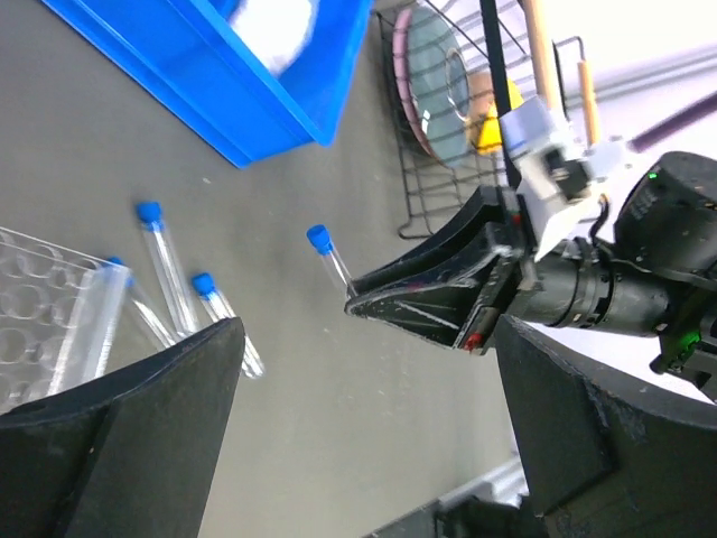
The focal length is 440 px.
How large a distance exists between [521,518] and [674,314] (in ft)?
1.266

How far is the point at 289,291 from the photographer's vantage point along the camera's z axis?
0.367 metres

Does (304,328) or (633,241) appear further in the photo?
(304,328)

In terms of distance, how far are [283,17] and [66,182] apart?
17.4 cm

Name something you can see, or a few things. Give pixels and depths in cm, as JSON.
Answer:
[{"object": "held tube", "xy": [331, 256], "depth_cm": 27.8}, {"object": "rack", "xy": [35, 324], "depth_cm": 21.2}]

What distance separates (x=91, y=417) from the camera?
0.070m

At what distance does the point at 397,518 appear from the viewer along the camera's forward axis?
46.6cm

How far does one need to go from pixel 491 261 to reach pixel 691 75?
0.850 meters

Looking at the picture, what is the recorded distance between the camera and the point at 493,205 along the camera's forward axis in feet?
0.860

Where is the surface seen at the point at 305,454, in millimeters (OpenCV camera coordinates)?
(-49, 153, 361)

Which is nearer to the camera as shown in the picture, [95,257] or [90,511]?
[90,511]

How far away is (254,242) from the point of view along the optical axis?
34.0cm

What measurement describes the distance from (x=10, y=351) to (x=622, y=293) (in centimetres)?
33.3

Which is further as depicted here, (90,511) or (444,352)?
(444,352)

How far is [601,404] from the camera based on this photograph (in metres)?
0.080

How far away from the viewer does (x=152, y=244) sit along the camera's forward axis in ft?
0.882

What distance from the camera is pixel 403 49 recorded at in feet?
1.671

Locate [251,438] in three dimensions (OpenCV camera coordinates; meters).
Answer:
(-0.082, 0.123, 0.317)
